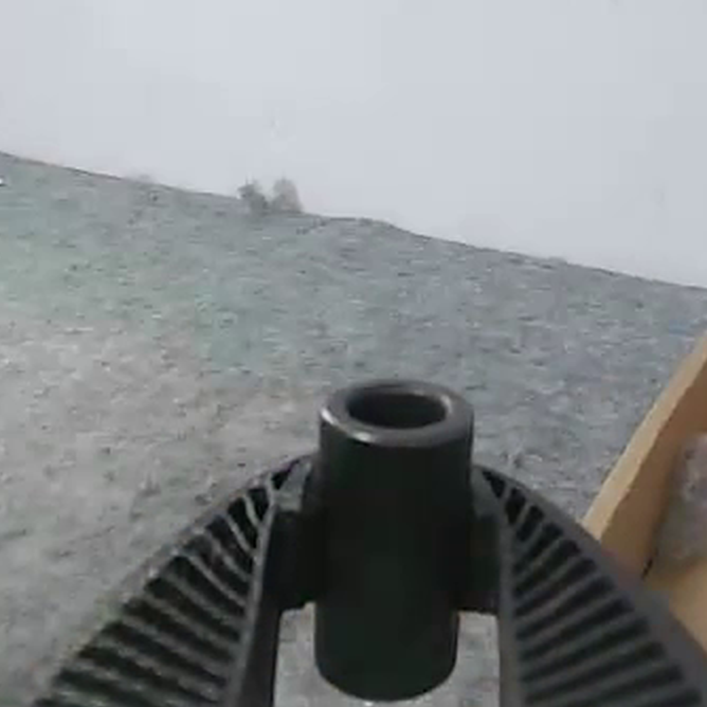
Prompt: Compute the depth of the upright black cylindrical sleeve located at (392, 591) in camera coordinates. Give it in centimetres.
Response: Estimated at 12 centimetres.

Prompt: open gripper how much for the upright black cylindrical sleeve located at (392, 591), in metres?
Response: Something like 0.02 metres.

